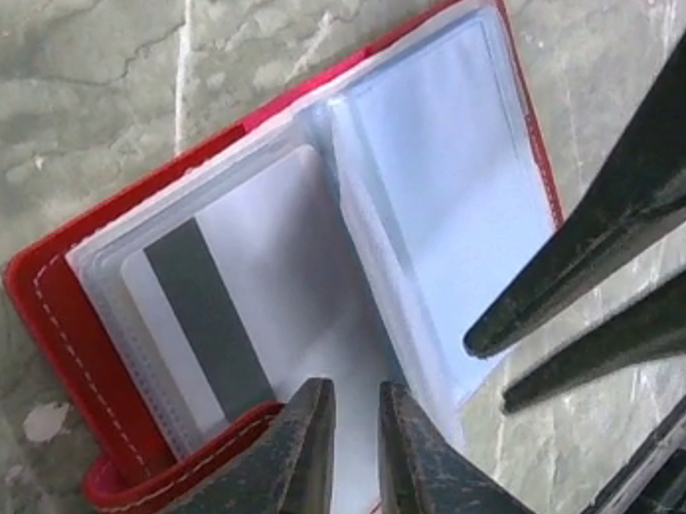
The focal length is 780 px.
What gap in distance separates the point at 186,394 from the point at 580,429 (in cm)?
18.5

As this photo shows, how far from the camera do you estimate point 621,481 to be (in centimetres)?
32.9

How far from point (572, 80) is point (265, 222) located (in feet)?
0.489

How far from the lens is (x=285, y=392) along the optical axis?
0.554 feet

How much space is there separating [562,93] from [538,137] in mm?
24

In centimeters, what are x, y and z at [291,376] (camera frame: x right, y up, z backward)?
(-1.1, -2.6, -17.0)

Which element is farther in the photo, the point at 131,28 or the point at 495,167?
the point at 495,167

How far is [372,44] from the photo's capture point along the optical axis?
0.637ft

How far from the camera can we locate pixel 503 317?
0.491 ft

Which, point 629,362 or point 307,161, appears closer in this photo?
point 629,362

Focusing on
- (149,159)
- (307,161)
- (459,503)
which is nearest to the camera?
(459,503)

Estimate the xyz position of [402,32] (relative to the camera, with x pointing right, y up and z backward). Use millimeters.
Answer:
(15, 57, -202)

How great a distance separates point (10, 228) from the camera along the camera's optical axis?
13.5 centimetres

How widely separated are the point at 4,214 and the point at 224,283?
43 mm

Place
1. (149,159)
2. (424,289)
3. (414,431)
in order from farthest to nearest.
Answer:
(424,289)
(149,159)
(414,431)

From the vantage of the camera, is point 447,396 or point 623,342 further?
point 447,396

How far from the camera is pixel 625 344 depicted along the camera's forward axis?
13.3 centimetres

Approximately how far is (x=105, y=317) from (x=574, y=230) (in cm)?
8.5

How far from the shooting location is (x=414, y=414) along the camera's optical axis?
119 millimetres

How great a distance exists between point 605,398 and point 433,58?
0.162 m

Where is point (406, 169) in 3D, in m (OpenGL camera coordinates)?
(0.016, 0.022, -0.198)

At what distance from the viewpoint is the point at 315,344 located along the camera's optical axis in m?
0.175

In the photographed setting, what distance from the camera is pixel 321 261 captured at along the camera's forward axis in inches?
6.96
